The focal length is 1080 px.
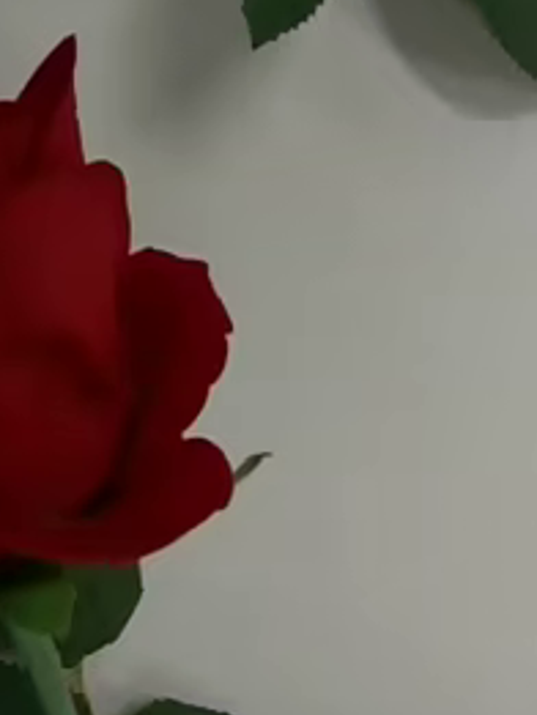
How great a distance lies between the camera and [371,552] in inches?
9.75

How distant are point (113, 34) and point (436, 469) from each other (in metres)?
0.123

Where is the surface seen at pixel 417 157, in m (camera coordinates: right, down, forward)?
(0.032, -0.043, 0.242)

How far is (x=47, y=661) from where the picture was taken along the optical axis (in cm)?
17.0

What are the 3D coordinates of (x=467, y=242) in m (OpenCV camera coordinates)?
(0.045, -0.026, 0.252)

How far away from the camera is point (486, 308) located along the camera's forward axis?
258 millimetres

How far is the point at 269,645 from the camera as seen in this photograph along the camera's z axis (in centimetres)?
23.5

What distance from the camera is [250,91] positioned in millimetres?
216

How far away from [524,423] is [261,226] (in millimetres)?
92

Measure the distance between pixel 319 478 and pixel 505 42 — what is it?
10.4cm

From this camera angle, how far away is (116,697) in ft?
0.703

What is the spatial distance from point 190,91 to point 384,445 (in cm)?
9.0

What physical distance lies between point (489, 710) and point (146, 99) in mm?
177

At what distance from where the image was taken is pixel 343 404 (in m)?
0.238

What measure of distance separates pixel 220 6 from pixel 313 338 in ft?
0.225

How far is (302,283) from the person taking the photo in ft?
0.749

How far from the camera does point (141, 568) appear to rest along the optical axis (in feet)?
0.703

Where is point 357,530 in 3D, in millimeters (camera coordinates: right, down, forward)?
(20, 40, 245)
